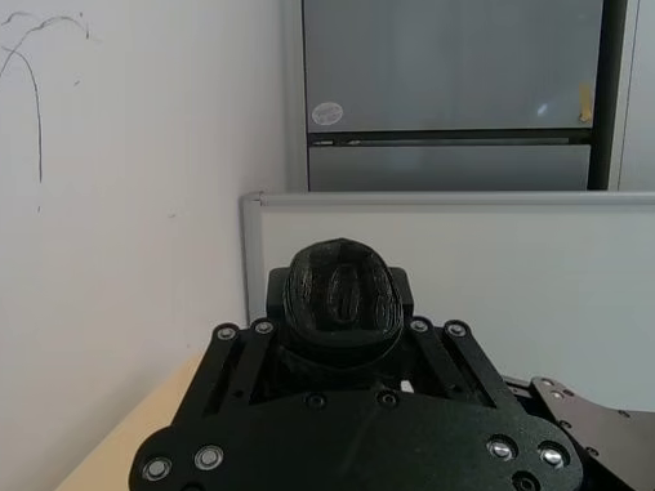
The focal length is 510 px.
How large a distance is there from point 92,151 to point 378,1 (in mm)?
1010

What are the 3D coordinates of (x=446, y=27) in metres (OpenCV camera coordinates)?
(0.301, -0.550, 1.267)

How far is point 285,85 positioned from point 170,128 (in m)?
0.570

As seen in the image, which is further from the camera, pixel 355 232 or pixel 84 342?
pixel 355 232

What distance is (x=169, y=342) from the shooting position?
704 millimetres

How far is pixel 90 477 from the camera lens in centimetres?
46.2

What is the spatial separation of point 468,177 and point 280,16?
0.618 meters

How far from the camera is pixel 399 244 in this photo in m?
0.894

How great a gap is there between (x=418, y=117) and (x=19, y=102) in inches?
41.50

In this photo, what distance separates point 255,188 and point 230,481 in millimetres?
935

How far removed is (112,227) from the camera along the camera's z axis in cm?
55.3

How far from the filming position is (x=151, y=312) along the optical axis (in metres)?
0.653

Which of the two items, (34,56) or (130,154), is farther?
(130,154)

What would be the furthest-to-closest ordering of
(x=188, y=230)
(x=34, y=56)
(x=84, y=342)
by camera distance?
(x=188, y=230), (x=84, y=342), (x=34, y=56)

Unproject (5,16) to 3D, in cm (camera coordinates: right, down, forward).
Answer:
(-24.7, -17.6, 38.5)

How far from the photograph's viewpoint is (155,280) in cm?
65.3

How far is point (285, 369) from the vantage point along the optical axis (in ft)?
0.495

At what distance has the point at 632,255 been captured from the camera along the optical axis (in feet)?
2.725

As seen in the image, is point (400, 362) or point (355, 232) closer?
point (400, 362)

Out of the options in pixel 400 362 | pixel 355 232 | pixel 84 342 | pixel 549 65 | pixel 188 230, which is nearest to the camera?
pixel 400 362

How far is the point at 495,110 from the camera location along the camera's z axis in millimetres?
1285

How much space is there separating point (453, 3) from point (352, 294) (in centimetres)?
129.7

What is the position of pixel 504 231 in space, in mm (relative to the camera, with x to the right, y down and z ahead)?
(300, -24, 857)
